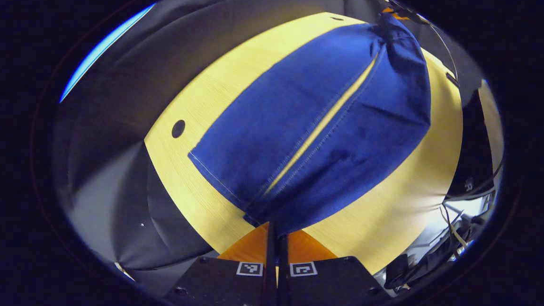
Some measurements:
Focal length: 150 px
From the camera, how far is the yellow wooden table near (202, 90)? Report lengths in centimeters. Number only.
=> 37.5
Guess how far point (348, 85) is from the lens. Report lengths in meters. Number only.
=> 0.268
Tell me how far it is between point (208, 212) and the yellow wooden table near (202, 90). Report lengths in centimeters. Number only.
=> 36.8
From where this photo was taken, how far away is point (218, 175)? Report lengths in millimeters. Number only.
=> 285
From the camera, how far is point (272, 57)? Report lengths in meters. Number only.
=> 0.354
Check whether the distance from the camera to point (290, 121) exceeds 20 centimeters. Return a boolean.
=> True
